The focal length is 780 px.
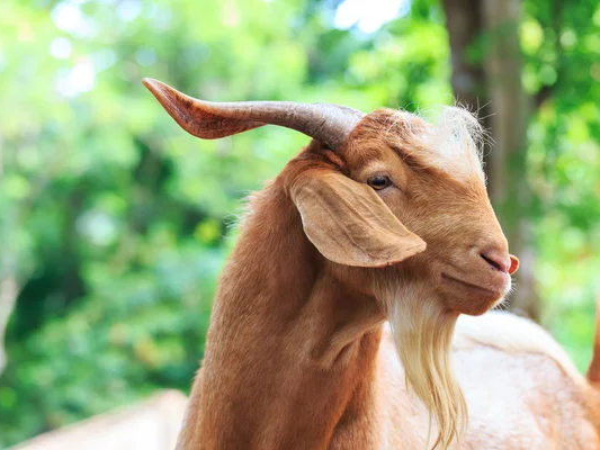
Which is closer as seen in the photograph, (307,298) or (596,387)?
(307,298)

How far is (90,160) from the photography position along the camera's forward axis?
1048cm

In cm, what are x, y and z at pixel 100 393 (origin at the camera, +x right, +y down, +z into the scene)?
(-271, 229, 1059)

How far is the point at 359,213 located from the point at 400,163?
7.0 inches

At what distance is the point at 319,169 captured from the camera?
1790mm

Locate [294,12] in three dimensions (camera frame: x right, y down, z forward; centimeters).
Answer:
(-8, -293, 1074)

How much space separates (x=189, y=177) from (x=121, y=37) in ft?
6.97

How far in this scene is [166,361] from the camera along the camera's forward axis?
1062cm

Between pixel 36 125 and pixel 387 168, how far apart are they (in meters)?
8.41

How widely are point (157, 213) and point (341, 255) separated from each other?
33.7 ft

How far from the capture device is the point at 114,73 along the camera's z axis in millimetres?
10462

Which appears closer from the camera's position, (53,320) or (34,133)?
(34,133)

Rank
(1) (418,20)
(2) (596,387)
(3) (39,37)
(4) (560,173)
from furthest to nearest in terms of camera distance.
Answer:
(3) (39,37)
(1) (418,20)
(4) (560,173)
(2) (596,387)

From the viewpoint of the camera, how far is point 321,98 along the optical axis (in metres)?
10.3

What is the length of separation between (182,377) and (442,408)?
9.48m

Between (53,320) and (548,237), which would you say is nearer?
(548,237)

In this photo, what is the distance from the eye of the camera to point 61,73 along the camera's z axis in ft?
29.6

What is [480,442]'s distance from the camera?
240 cm

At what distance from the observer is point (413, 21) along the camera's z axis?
18.9ft

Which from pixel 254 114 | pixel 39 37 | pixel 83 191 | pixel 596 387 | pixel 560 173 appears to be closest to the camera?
pixel 254 114

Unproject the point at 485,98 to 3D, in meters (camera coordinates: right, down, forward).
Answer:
(1.13, -0.77, 4.73)

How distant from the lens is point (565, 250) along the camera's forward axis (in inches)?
326

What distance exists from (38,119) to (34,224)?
2.48 m
